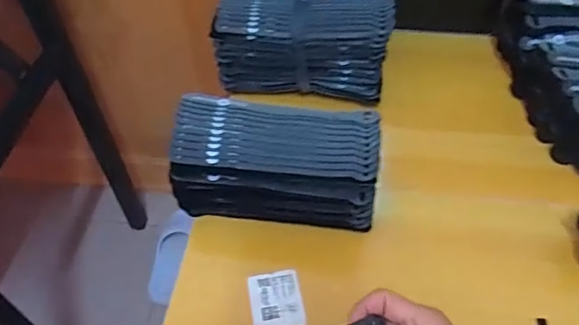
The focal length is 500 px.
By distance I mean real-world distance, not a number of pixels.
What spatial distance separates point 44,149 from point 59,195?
0.364 ft

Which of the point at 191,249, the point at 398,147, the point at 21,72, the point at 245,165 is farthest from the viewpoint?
the point at 21,72

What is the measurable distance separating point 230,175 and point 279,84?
183 mm

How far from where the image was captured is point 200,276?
51.3 cm

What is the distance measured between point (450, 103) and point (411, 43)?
98 mm

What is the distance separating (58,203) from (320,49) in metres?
0.807

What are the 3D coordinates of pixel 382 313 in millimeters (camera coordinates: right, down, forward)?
(66, 107, 357)

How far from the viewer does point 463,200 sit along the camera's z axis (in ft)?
1.844

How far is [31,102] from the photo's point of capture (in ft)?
2.285

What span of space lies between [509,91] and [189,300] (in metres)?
0.467

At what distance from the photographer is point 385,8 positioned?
1.803 ft

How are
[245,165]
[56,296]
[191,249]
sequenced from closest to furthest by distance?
[245,165] → [191,249] → [56,296]

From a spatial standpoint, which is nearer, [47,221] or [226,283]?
[226,283]

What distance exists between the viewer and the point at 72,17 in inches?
31.81

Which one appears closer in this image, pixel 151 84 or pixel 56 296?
pixel 151 84

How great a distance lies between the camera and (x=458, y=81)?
0.670 meters

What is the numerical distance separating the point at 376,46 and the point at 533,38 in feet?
0.679

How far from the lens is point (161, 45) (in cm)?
85.7

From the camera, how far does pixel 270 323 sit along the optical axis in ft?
1.525

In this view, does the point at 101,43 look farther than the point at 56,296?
No

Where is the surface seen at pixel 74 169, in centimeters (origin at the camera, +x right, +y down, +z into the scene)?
(-49.7, 1.6, 114.4)

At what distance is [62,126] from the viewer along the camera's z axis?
3.630 ft

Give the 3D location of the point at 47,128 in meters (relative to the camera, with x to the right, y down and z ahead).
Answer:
(-0.530, -0.074, 1.084)
